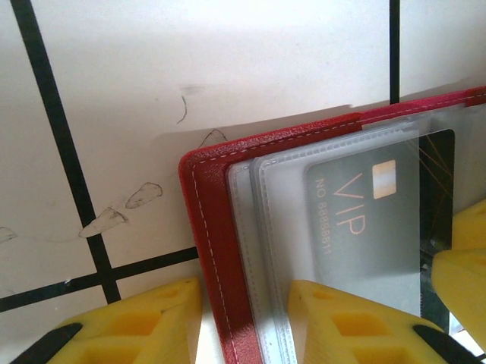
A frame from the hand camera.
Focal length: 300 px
gripper lateral delta to the open red card holder near (209, 220): left: 1.0 cm
the open red card holder near (209, 220) height off gripper centerline, wrist view: up: 2.8 cm
distance from camera to the open red card holder near (209, 220): 8.1 cm
